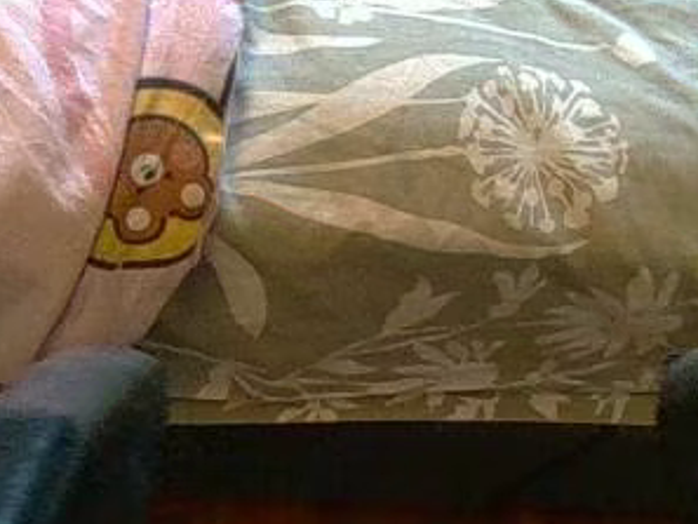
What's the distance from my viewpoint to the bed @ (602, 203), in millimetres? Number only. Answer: 474
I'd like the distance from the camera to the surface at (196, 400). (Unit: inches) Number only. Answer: 20.8
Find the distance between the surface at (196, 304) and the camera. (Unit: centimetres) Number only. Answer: 46.8
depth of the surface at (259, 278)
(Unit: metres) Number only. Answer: 0.456
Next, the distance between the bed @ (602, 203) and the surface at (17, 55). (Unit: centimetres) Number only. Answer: 27.9
